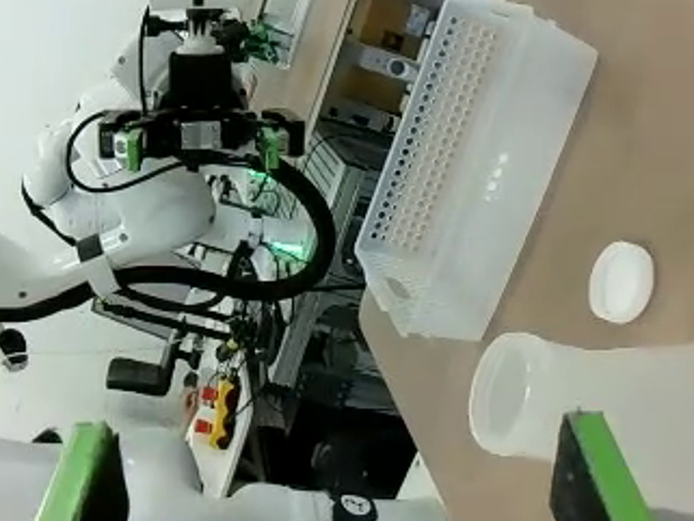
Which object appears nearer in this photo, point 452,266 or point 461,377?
point 452,266

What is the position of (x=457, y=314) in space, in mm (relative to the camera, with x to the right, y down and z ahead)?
(94, 46, 659)

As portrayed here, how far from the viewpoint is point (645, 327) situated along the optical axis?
0.473 metres

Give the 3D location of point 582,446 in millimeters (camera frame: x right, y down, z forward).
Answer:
(39, 31, 122)

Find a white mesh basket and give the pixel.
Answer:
(472,167)

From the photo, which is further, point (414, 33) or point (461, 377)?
point (414, 33)

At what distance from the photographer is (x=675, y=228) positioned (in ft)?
1.539

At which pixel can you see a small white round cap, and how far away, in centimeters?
(617, 279), 50.4 centimeters

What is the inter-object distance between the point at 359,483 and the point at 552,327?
6.318ft

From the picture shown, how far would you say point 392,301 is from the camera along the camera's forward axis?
2.323 ft

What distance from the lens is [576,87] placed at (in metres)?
0.604

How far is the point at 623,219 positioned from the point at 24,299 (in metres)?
0.571

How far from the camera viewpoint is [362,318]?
1004mm

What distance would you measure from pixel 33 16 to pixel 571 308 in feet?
13.466

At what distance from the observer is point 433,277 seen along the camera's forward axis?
25.07 inches

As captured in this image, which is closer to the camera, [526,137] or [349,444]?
[526,137]

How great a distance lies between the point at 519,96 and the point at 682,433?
356 millimetres

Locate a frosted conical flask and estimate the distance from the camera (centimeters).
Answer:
[677,426], 29.2 centimeters

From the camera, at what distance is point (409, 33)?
3.990 m

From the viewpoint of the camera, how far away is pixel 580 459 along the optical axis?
12.1 cm
